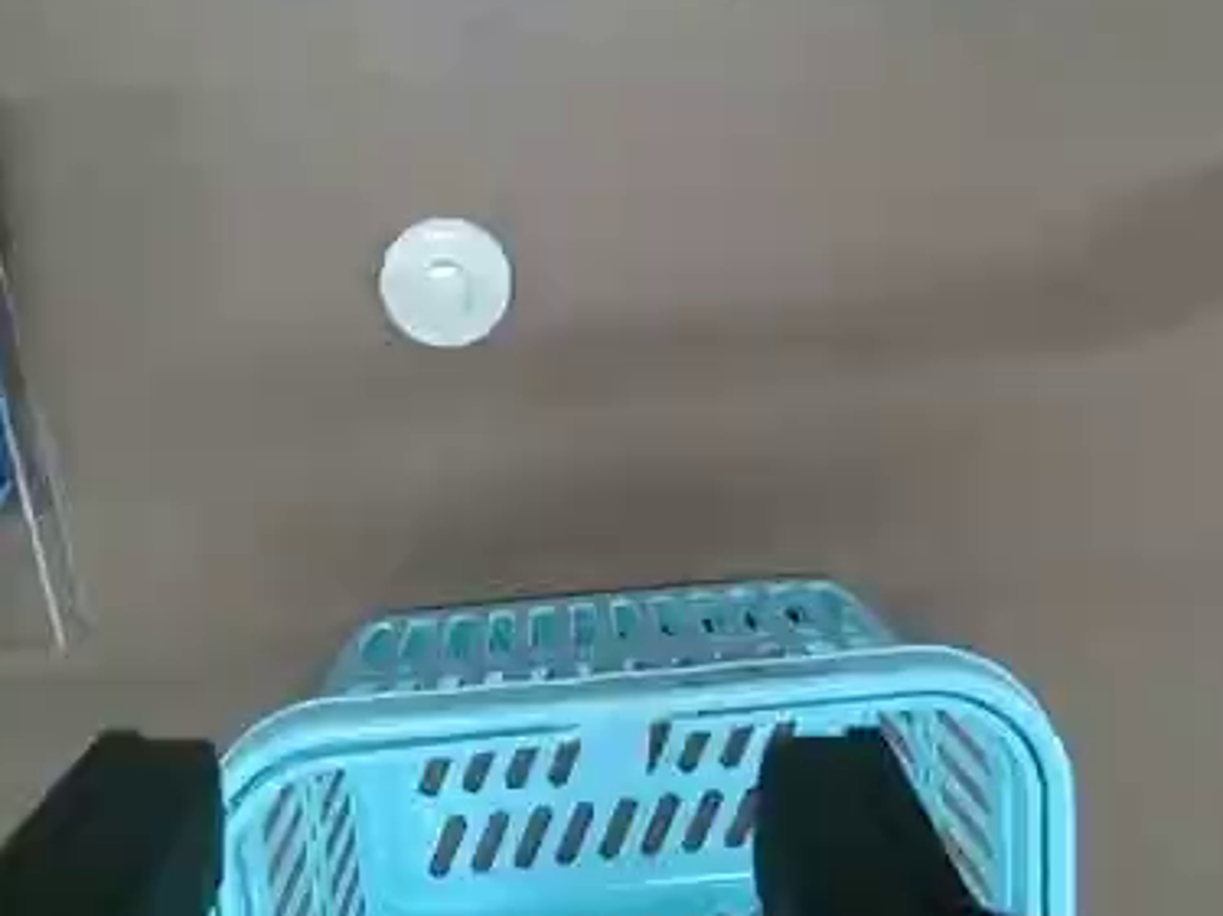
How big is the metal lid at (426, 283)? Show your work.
Physical span ≈ 6.3 cm
Edge pixels: (376, 283), (513, 283)
Span in the image = 513 - 376 = 137 px
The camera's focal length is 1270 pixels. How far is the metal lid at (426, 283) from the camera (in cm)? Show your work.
Depth = focal length × physical span / span in the image = 1270 × 6.3 / 137 = 58.4 cm
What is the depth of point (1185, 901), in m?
0.673
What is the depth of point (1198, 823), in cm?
66.5
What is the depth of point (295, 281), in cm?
58.5
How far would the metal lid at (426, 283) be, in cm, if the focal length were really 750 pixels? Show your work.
Depth = focal length × physical span / span in the image = 750 × 6.3 / 137 = 34.5 cm
